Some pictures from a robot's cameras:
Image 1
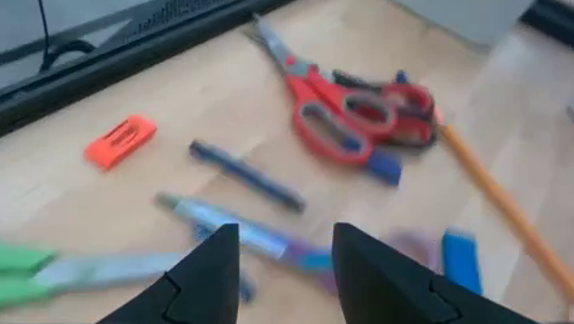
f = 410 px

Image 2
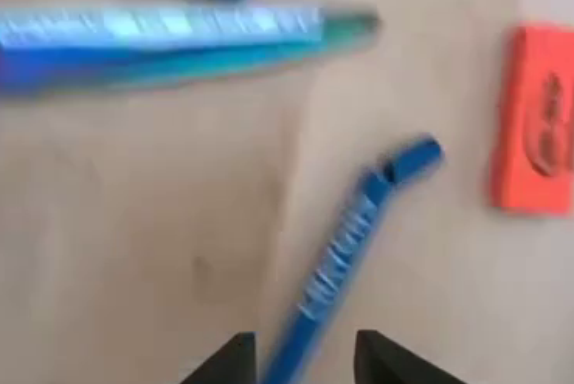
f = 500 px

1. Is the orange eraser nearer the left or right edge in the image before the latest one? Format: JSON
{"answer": "left"}
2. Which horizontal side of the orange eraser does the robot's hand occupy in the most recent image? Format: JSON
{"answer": "left"}
